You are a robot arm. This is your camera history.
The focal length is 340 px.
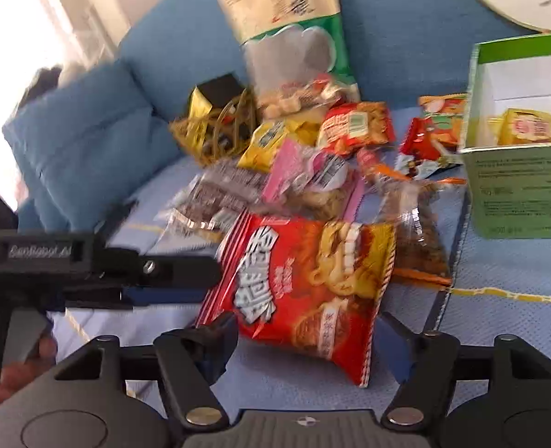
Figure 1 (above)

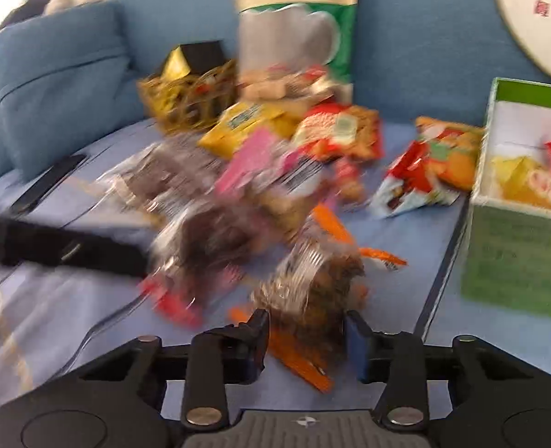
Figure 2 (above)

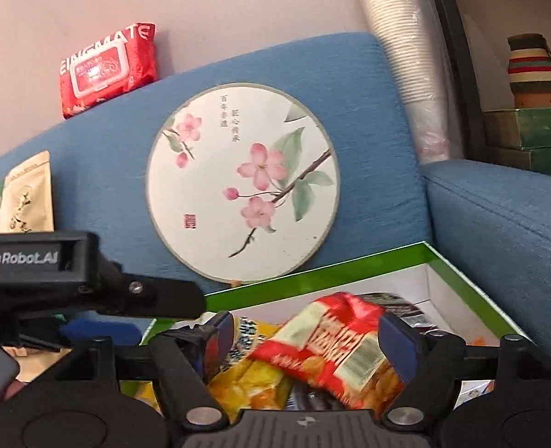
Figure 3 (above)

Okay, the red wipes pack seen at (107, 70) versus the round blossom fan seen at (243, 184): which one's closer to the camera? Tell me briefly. The nearer one is the round blossom fan.
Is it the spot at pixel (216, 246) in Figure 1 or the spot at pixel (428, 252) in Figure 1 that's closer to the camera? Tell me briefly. Closer: the spot at pixel (428, 252) in Figure 1
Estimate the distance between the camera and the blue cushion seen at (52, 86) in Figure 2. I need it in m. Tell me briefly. Looks like 0.471 m.
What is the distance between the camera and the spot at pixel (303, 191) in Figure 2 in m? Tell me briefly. Its depth is about 0.230 m.
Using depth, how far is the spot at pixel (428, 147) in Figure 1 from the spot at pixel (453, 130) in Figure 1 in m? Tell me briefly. Estimated: 0.044 m.
